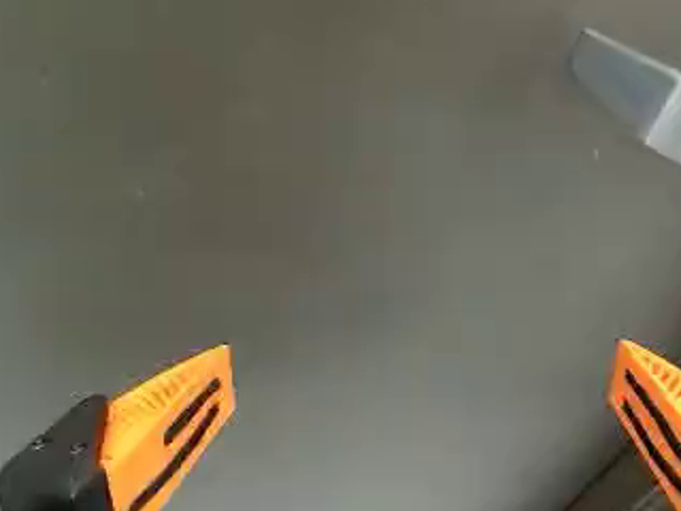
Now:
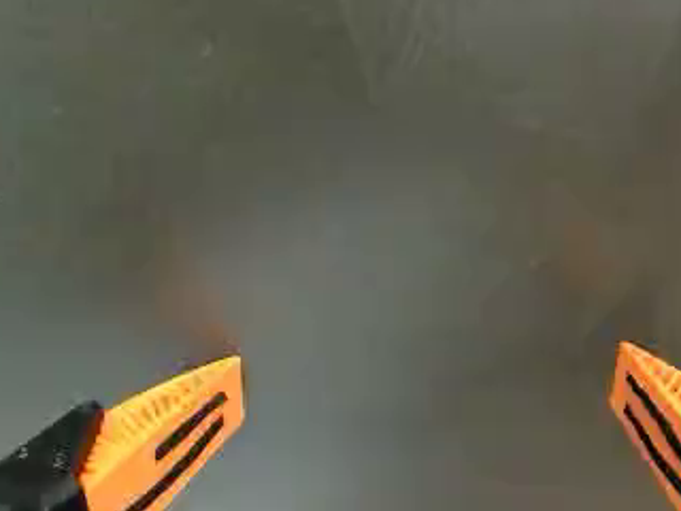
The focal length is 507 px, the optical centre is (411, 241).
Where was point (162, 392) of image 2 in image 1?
moved
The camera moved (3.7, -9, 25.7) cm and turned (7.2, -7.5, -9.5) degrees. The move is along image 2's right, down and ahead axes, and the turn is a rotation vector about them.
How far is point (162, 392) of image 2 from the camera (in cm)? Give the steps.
In image 1: it moved, so can't triangulate
Depth by eye ≈ 14.6 cm
